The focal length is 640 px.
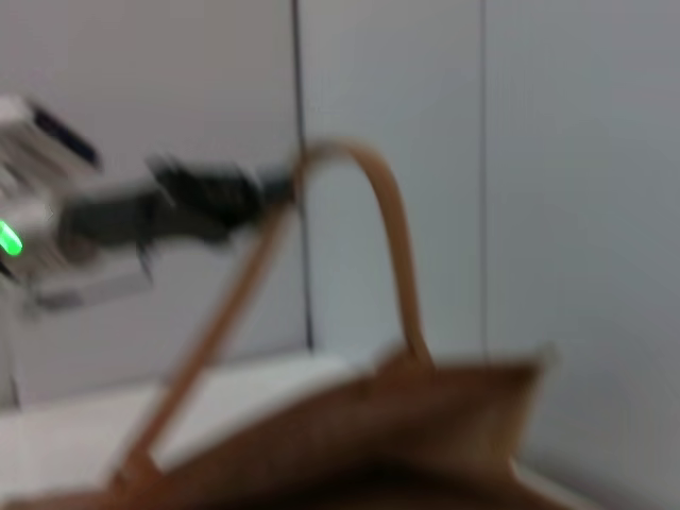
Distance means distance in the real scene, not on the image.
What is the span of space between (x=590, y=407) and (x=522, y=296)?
4.08 inches

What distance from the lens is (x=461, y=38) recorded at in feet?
1.94

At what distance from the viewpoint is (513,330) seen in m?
0.56

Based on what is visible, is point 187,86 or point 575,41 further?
point 187,86

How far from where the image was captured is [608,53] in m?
0.46

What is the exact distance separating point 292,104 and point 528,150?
440mm

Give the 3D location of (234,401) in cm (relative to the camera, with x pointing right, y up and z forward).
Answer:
(-13.6, -17.5, 77.9)

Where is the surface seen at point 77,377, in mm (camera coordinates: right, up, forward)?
(-336, -151, 808)

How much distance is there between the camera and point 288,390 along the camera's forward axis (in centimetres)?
80.3

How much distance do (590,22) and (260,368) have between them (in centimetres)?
60.8

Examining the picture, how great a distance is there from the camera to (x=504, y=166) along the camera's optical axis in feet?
1.82

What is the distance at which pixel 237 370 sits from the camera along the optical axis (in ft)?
2.91

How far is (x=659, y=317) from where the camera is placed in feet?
1.44

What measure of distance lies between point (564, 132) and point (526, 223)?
8.2 centimetres

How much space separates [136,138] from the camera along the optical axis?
2.668 ft

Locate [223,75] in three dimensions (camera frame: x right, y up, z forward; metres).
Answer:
(-0.162, 0.237, 0.849)

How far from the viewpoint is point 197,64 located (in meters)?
0.83

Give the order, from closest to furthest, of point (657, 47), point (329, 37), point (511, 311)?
point (657, 47)
point (511, 311)
point (329, 37)

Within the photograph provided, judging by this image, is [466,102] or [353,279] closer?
[466,102]

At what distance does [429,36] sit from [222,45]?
0.33 metres

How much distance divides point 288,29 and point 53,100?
314 mm

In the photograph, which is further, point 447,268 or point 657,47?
point 447,268

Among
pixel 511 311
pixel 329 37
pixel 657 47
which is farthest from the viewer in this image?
pixel 329 37
